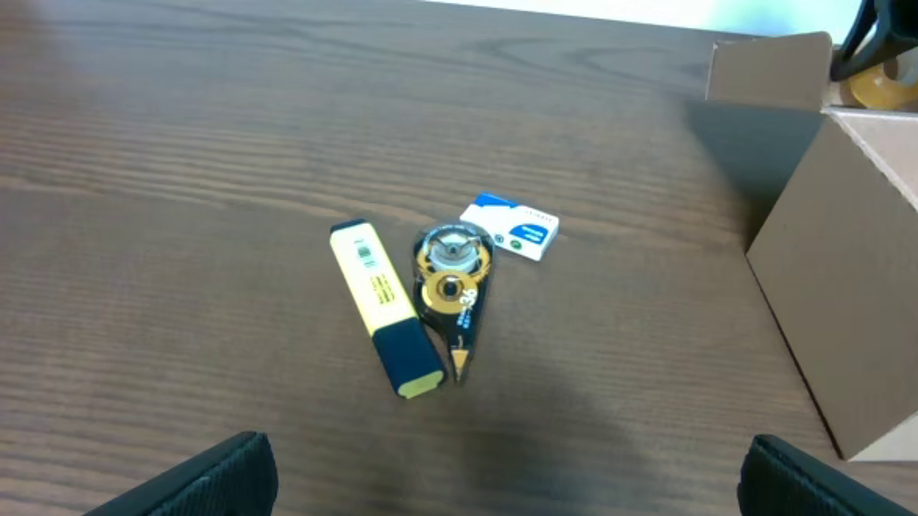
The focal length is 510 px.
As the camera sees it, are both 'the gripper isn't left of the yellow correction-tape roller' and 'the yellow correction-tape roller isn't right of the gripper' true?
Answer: No.
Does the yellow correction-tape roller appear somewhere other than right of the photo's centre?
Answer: No.
